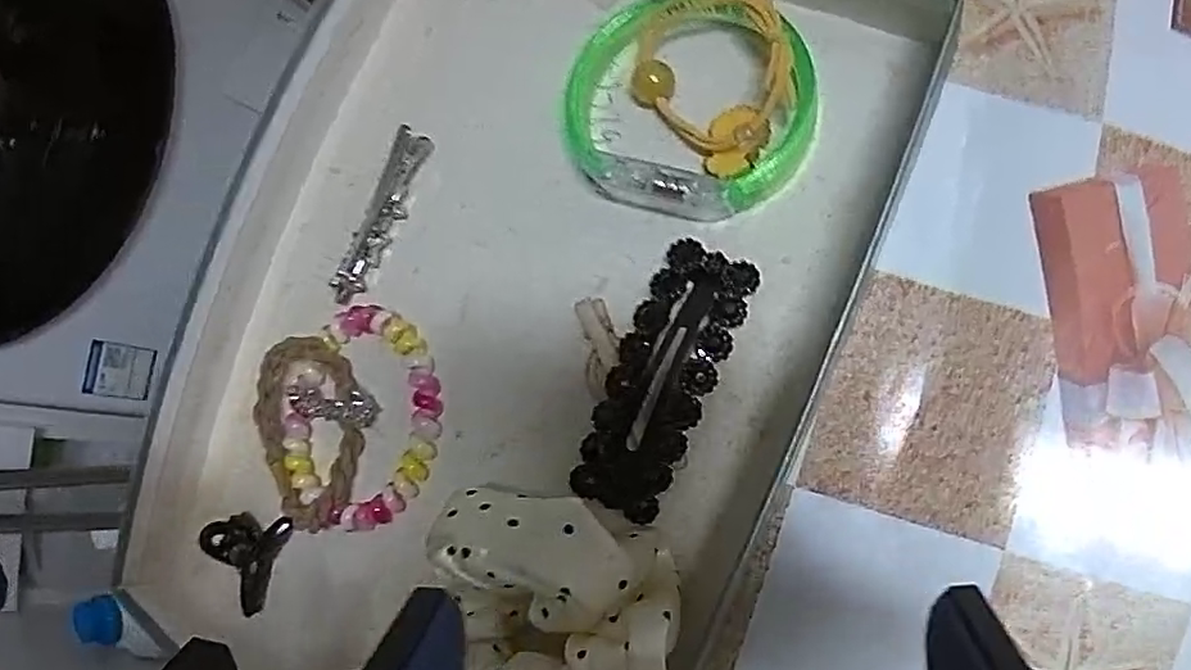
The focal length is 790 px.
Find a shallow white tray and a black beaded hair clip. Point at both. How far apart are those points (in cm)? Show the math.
Shallow white tray: at (460, 12), depth ≈ 26.2 cm
Black beaded hair clip: at (696, 307), depth ≈ 22.6 cm
Offset across the image ≈ 14.8 cm
Depth offset = 26.2 − 22.6 = 3.6 cm
Straight-line distance = √(offset across the image² + depth offset²) = √(14.8² + 3.6²) = 15.2 cm
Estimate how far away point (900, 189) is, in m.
0.193
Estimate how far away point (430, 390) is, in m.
0.246
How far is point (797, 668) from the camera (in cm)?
22.2
